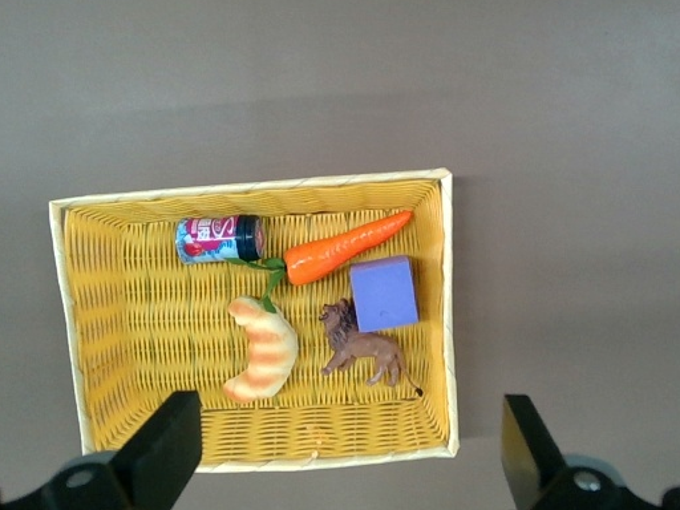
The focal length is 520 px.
The toy carrot at 315,259 has a depth from the camera of 52.7 centimetres.
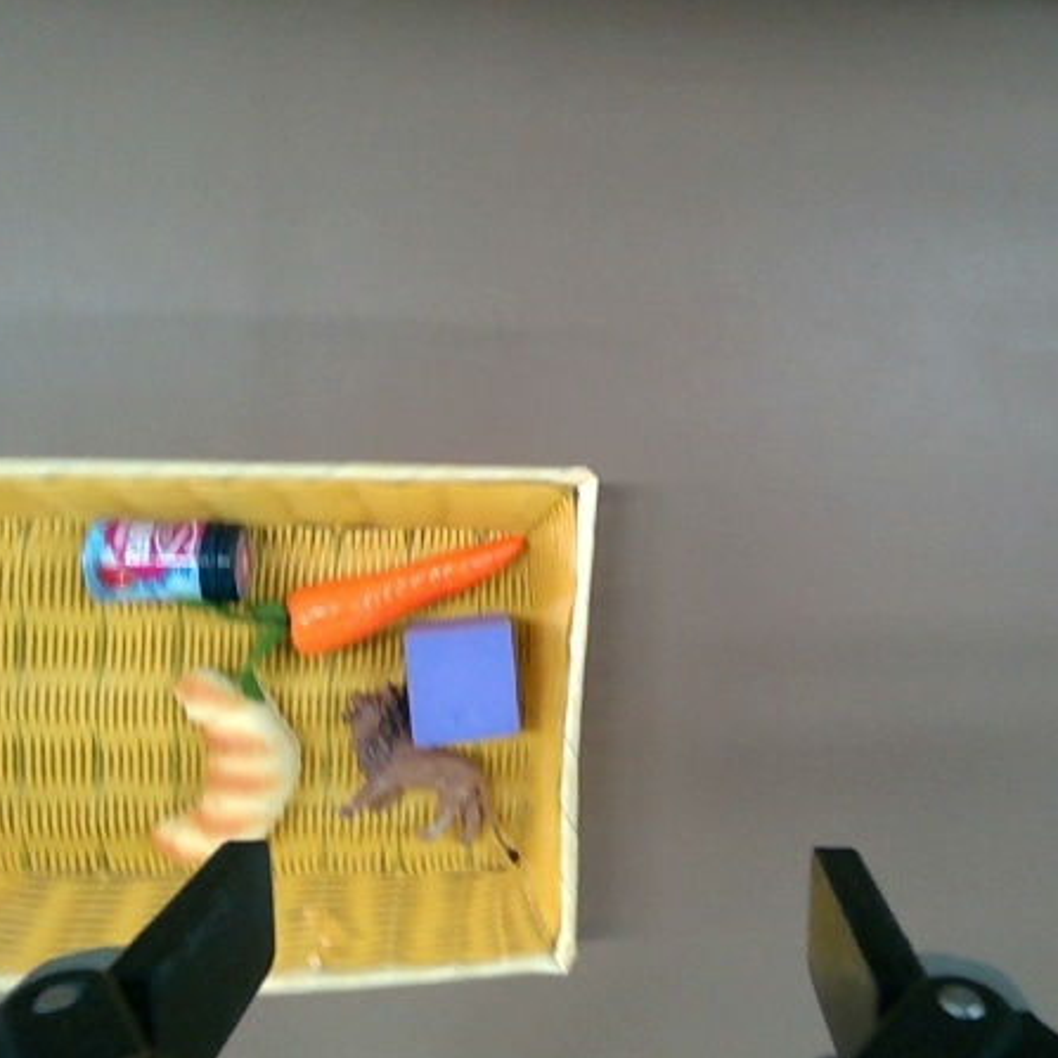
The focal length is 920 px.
The small can at 136,559 has a depth from the camera of 49.2 centimetres.
